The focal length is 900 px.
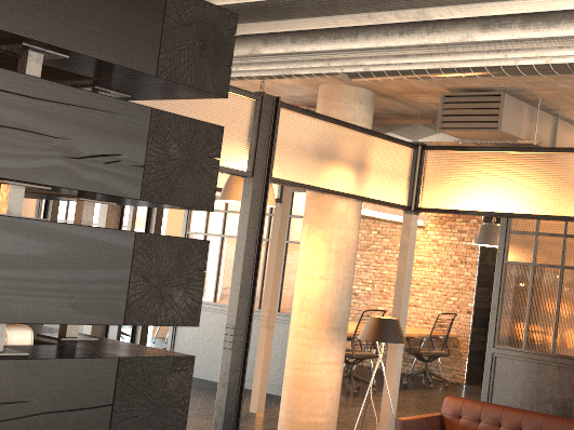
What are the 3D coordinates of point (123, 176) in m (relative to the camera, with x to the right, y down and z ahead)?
(-0.47, -0.11, 2.88)

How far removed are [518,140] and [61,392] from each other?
5.33 m

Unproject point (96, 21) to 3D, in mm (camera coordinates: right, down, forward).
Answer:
(-531, -559, 2789)

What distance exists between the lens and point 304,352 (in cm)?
772

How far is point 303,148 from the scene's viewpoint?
23.5ft

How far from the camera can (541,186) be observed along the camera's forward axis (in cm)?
731

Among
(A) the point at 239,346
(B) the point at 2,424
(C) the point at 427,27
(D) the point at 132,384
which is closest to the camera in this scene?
(B) the point at 2,424

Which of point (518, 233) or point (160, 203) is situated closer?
point (160, 203)

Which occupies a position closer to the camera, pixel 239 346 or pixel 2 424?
pixel 2 424

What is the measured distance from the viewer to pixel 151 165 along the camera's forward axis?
2.95 meters

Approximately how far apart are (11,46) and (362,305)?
477 inches

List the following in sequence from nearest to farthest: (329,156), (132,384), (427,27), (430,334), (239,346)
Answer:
(132,384)
(427,27)
(239,346)
(329,156)
(430,334)

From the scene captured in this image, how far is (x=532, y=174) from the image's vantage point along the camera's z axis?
7.38 metres

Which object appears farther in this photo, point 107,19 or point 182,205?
point 182,205

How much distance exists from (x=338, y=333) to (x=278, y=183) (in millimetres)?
1587

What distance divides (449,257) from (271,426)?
5.74 metres

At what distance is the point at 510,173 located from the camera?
7.53 metres

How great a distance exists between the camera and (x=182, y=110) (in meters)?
6.32

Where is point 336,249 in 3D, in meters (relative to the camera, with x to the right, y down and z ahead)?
(0.43, 0.29, 7.75)

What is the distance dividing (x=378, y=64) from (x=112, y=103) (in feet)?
8.92

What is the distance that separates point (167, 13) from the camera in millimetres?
2962

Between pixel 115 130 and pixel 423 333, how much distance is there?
10.4 meters

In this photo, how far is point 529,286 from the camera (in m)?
8.42
